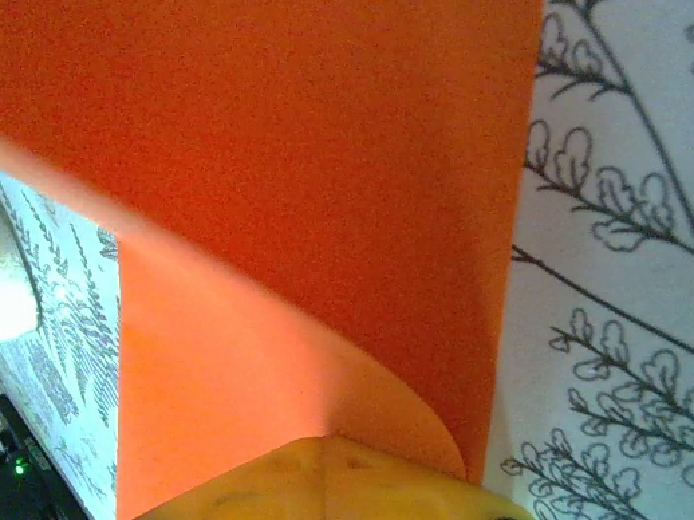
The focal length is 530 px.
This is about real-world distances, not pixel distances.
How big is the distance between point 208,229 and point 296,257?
1.4 centimetres

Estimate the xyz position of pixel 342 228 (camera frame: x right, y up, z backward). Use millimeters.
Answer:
(-1, 4, -66)

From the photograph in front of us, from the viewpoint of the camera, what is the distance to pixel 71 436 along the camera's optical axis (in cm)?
28.5

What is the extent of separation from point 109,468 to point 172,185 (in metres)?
0.217

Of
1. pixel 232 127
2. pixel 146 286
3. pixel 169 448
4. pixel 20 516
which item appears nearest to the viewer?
pixel 232 127

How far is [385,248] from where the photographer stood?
0.063 metres

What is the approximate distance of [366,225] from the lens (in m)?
0.064

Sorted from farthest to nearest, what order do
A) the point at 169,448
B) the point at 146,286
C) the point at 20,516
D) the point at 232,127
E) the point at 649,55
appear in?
1. the point at 20,516
2. the point at 169,448
3. the point at 146,286
4. the point at 232,127
5. the point at 649,55

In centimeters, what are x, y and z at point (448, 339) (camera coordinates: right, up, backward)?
(1.2, -1.0, -6.3)

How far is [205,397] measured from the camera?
0.118m

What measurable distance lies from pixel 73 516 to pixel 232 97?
403 millimetres

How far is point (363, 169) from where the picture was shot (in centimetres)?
6.1

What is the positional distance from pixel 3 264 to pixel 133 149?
16.8 centimetres

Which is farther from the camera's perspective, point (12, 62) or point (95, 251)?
point (95, 251)

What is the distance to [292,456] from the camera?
0.081m

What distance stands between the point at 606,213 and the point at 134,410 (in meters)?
0.141

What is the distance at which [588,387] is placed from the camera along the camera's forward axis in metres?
0.054

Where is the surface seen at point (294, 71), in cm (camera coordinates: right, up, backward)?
(-0.6, 2.2, -6.1)

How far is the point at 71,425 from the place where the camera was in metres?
0.273

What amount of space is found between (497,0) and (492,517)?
0.186ft

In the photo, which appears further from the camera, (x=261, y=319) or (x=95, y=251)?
(x=95, y=251)

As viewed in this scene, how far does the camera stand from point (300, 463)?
0.078m
